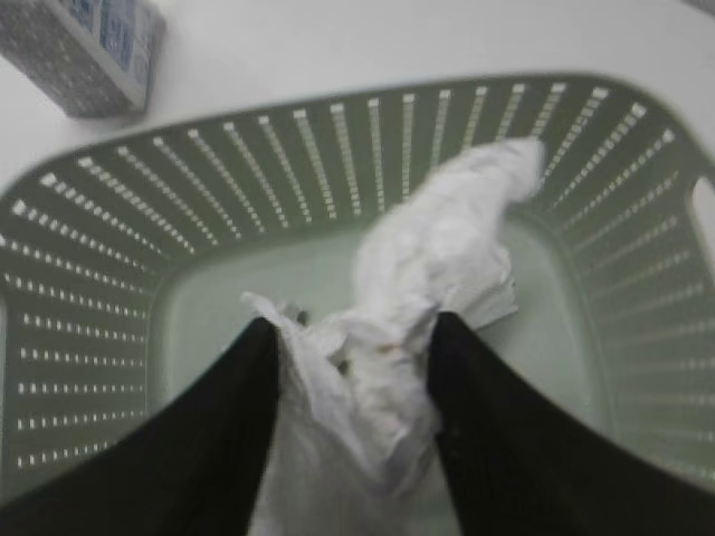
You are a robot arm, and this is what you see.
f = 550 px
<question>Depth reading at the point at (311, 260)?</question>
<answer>The camera is 31.0 centimeters from the point at (311, 260).</answer>
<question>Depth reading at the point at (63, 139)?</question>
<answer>The camera is 37.8 centimeters from the point at (63, 139).</answer>
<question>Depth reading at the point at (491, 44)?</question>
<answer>The camera is 36.4 centimeters from the point at (491, 44).</answer>
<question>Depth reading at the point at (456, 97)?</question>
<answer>The camera is 22.4 centimeters from the point at (456, 97).</answer>
